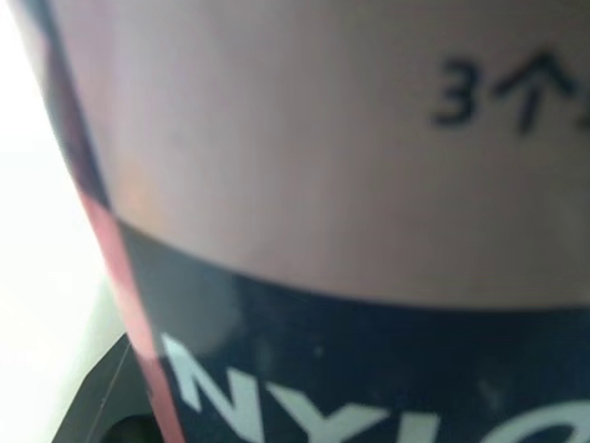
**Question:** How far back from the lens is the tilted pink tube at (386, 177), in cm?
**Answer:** Depth: 3.4cm.

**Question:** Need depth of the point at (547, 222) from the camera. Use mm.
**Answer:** 35mm from the camera.

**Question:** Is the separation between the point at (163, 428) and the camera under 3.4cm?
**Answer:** nope

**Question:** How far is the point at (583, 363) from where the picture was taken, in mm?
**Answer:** It's roughly 42mm from the lens.

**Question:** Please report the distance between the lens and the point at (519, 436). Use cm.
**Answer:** That's 4.7cm.

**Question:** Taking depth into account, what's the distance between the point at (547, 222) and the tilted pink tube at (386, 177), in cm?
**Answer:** 1.2cm or so.

